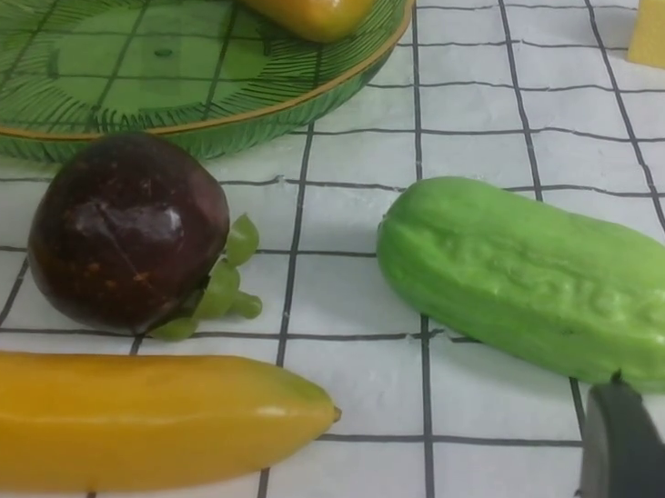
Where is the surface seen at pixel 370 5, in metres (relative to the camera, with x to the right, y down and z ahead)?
(0.018, -0.116, 0.394)

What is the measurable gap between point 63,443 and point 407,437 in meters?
0.098

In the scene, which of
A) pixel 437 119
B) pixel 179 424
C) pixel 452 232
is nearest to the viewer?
pixel 179 424

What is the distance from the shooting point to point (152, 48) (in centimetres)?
41.7

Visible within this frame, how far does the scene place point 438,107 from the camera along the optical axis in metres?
0.378

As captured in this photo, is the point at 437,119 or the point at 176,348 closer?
the point at 176,348

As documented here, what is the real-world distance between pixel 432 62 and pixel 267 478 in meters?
0.239

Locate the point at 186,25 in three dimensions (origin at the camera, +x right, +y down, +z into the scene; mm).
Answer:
(-75, -116, 433)

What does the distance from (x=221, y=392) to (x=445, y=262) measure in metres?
0.078

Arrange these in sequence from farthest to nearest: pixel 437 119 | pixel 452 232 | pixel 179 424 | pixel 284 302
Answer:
pixel 437 119
pixel 284 302
pixel 452 232
pixel 179 424

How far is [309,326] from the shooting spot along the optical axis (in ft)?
0.932

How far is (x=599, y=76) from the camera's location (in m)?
0.393

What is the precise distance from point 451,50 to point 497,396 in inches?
8.41

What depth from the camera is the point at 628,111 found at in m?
0.373

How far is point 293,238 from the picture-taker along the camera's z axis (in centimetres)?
31.6

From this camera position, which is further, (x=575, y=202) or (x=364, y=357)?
(x=575, y=202)

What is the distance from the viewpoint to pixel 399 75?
1.307ft

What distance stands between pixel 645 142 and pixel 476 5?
0.137 m

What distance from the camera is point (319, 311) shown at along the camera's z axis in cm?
28.9

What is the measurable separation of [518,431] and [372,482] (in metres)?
0.048

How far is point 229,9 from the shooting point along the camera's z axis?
0.443m

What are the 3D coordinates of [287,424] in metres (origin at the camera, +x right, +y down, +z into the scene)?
(-0.012, 0.049, 0.231)

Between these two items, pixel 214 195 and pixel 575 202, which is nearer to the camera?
pixel 214 195
